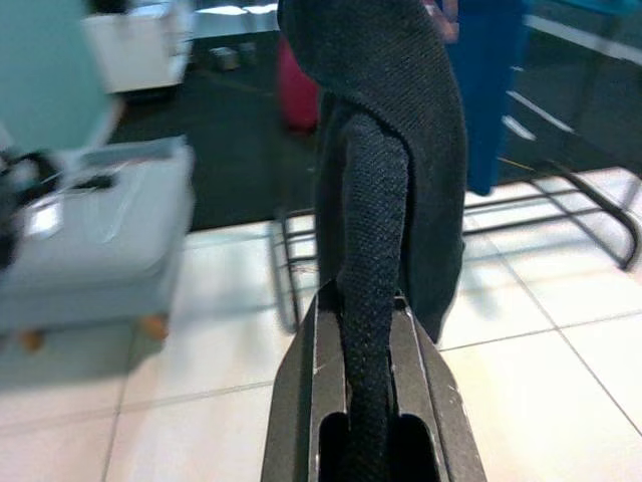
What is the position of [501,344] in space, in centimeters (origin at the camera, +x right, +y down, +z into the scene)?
(43.5, 25.9, 99.8)

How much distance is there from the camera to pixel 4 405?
0.887 m

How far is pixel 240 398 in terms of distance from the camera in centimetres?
89.8

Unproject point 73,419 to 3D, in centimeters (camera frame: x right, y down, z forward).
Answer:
(-53.6, 38.4, 86.6)

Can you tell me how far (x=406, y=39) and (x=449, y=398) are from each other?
79mm

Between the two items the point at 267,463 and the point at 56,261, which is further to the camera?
the point at 56,261

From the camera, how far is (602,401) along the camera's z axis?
87.1 cm

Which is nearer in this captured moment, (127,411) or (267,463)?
(267,463)

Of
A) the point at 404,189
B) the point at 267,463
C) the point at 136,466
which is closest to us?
the point at 267,463

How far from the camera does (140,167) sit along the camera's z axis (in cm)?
100.3

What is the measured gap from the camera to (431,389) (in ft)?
0.220

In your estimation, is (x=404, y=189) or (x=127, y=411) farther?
(x=127, y=411)

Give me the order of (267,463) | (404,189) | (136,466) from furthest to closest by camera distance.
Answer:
(136,466) → (404,189) → (267,463)

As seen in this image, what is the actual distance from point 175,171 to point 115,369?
1.612 ft

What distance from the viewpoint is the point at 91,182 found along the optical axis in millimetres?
940

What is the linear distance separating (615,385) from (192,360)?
3.150 feet

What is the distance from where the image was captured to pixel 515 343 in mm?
998

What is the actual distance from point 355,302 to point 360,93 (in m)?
0.048

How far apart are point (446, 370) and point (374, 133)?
0.167 feet

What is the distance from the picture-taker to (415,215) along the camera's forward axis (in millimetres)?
104

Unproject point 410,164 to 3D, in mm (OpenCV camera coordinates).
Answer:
(19, -17, 91)

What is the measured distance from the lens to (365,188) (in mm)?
82

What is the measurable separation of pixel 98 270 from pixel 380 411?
870mm
